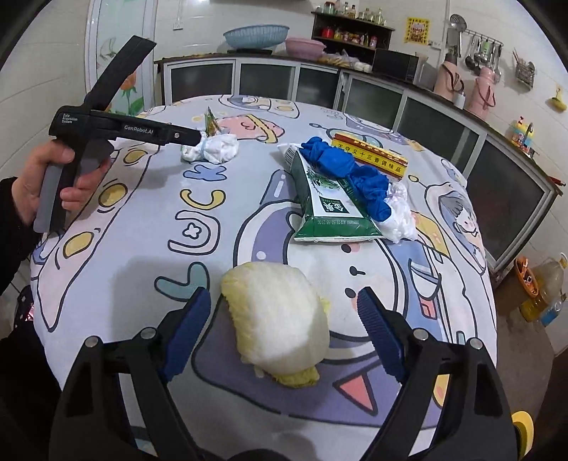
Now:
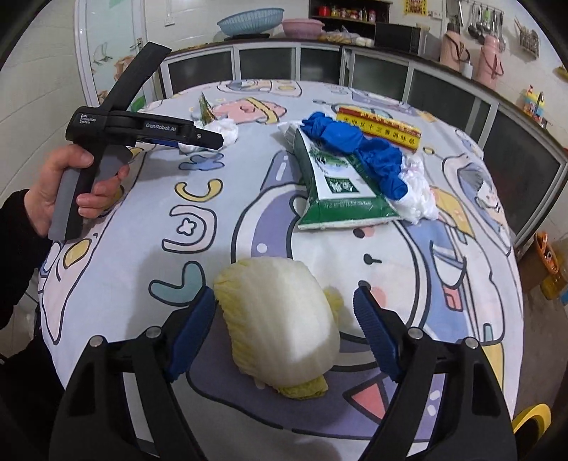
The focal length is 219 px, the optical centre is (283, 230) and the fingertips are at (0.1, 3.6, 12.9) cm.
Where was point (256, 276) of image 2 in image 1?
[261, 277]
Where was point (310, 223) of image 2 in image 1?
[305, 236]
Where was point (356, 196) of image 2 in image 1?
[346, 216]
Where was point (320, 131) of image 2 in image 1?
[317, 155]
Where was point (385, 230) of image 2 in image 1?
[369, 247]
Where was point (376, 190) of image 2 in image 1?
[364, 212]
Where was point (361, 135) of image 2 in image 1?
[353, 161]
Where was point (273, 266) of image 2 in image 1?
[275, 269]
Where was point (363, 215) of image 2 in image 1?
[351, 232]
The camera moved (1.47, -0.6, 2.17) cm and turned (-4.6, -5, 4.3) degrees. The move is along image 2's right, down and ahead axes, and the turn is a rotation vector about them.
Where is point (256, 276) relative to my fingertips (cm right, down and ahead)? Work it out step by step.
Same point in image 1: (261, 277)
Lens distortion: small
Without the rotation = (261, 277) rotated by (4.6, 5, -4.3) degrees = (283, 259)
Shift in x = 283 - 256 = 27 px
Pixels from centre = 283 - 283 = 0 px
Depth = (focal length * move right - pixels from centre * move ahead) / shift = (219 * 1.47 - 0 * 2.17) / 27 = (321.93 - 0) / 27 = 321.93 / 27 = 11.9 cm
Right of the camera = (x - centre x) * depth / focal length = (256 - 283) * 11.9 / 219 = -1.5 cm
Down from the camera = (y - centre y) * depth / focal length = (276 - 230) * 11.9 / 219 = 2.5 cm
Offset = (right, down, depth) - fingertips = (-1.5, 2.5, 11.9) - (0.1, 3.6, 12.9) = (-1.6, -1.1, -1.0) cm
Is that point where the fingertips would close? maybe
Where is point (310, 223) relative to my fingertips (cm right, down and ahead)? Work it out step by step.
Same point in image 1: (305, 236)
Lens distortion: small
Without the rotation = (305, 236) rotated by (4.6, 5, -4.3) degrees = (324, 216)
Shift in x = 324 - 310 = 14 px
Pixels from centre = 324 - 283 = 41 px
Depth = (focal length * move right - pixels from centre * move ahead) / shift = (219 * 1.47 - 41 * 2.17) / 14 = (321.93 - 88.97) / 14 = 232.96 / 14 = 16.6 cm
Right of the camera = (x - centre x) * depth / focal length = (310 - 283) * 16.6 / 219 = 2.0 cm
Down from the camera = (y - centre y) * depth / focal length = (223 - 230) * 16.6 / 219 = -0.5 cm
Offset = (right, down, depth) - fingertips = (2.0, -0.5, 16.6) - (0.1, 3.6, 12.9) = (1.9, -4.1, 3.7) cm
Is that point where the fingertips would close? no
